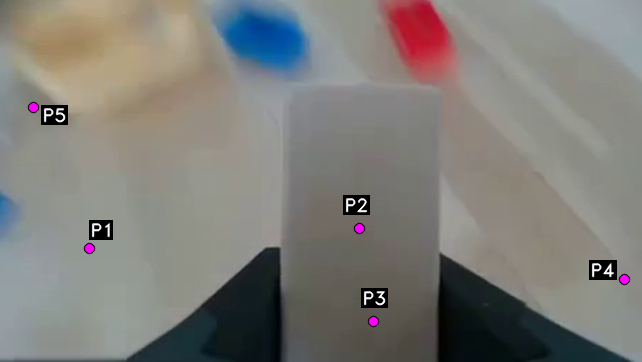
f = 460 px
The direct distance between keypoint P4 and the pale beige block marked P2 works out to 214 mm.
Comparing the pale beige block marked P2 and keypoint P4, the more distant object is keypoint P4.
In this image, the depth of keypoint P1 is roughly 307 mm.
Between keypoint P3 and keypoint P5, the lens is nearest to keypoint P3.
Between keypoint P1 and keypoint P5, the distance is 178 mm.
